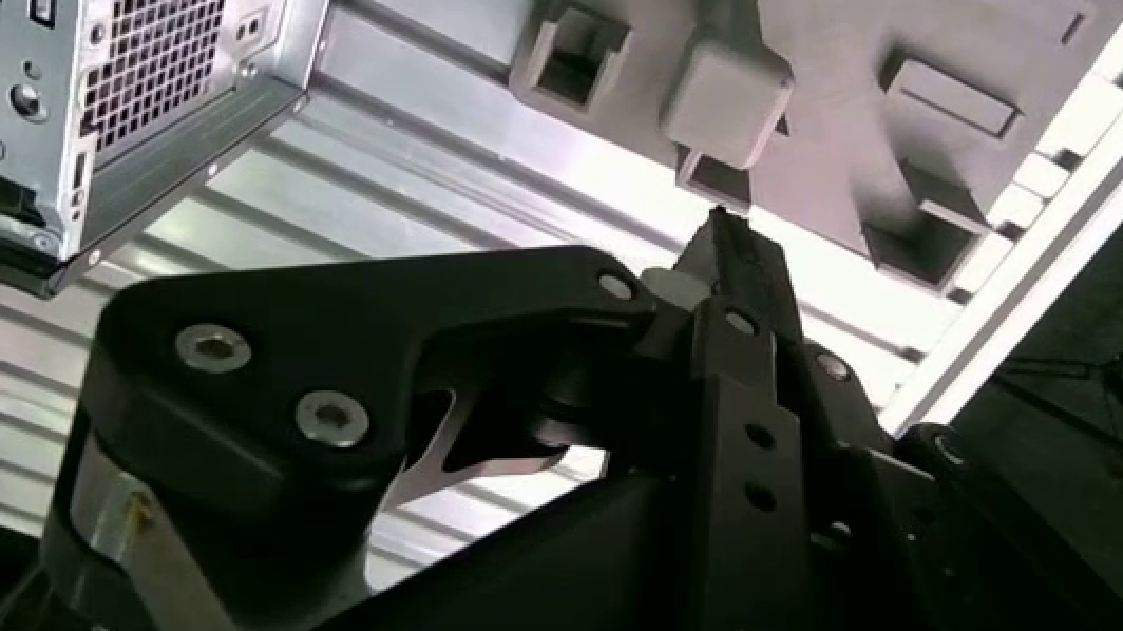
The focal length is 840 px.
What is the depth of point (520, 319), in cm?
10.1
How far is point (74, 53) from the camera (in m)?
0.190
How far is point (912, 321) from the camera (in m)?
0.419
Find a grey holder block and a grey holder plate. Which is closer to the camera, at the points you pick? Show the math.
Grey holder block: pixel (925, 258), depth ≈ 37.2 cm
Grey holder plate: pixel (794, 7), depth ≈ 33.4 cm
Compare the depths: 33.4 < 37.2
Closer: grey holder plate
